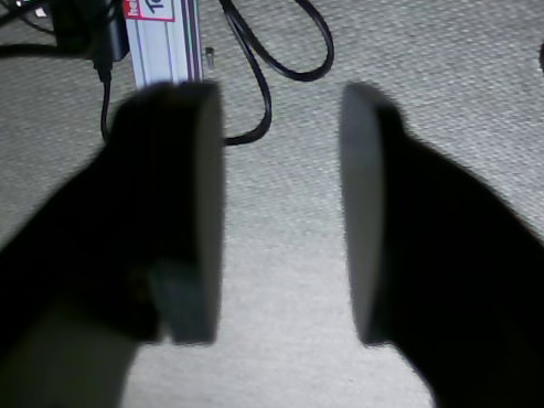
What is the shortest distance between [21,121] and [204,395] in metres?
0.629

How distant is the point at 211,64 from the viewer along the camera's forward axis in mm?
722

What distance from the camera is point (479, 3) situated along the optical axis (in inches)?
24.97

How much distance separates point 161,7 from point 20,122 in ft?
1.213

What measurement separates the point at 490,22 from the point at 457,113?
11.5 centimetres

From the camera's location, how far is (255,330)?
104.3 centimetres

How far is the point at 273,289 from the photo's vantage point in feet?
3.189

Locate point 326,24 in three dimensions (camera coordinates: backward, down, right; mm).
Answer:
(-670, -202, 61)

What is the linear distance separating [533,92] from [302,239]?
0.375 metres

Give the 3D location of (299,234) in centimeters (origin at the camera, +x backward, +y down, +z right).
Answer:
(-88.8, 4.3, 4.1)

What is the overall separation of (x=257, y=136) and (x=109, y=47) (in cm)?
23.6

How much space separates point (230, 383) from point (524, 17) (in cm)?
81.9

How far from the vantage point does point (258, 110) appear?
0.762 m

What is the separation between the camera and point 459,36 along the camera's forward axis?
66.0 centimetres

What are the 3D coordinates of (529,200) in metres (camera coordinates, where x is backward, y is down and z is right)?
(-0.786, -0.006, 0.336)

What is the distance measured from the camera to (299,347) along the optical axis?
1054 millimetres

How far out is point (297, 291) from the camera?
3.178ft

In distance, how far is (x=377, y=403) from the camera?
1126 mm
